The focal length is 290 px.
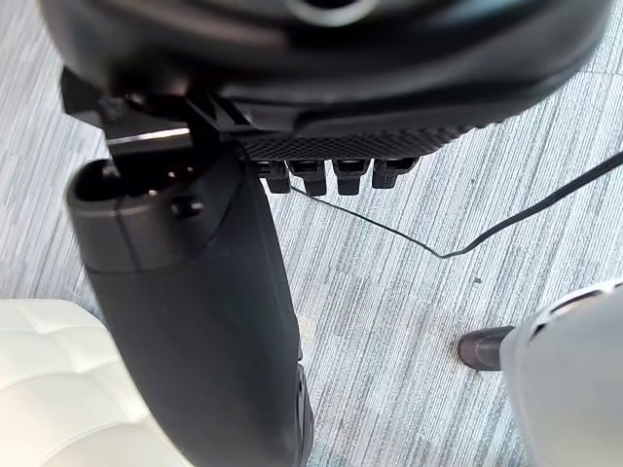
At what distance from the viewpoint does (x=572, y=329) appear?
0.158m

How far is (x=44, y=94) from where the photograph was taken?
87.8cm

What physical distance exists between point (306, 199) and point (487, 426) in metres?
0.560

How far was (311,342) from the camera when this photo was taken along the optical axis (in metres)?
0.636

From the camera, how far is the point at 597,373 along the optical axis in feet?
0.458

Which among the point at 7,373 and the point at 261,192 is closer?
the point at 261,192

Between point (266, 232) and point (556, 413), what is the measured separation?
192 millimetres

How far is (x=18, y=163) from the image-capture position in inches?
34.91

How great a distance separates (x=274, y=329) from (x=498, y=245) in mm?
586

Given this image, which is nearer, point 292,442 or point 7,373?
point 292,442

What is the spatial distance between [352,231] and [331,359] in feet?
0.902

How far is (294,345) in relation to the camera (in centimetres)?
7.5

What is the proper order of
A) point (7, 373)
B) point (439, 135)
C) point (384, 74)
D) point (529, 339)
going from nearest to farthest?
point (384, 74), point (439, 135), point (529, 339), point (7, 373)

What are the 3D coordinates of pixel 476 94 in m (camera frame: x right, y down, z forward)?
(0.026, -0.023, 0.047)

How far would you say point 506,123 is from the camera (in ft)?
1.852

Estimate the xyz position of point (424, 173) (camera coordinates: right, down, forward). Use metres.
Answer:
(0.220, -0.132, 0.600)

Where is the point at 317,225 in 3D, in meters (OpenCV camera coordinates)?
(0.001, -0.029, 0.667)

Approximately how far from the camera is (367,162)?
0.104 metres

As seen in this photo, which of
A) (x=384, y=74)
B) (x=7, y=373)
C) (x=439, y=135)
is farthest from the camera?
(x=7, y=373)

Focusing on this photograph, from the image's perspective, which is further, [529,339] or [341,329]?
[341,329]

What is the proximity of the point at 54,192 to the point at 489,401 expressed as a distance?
117.7 cm

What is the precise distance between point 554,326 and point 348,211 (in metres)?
0.491

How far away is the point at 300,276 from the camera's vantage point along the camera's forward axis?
0.665 m
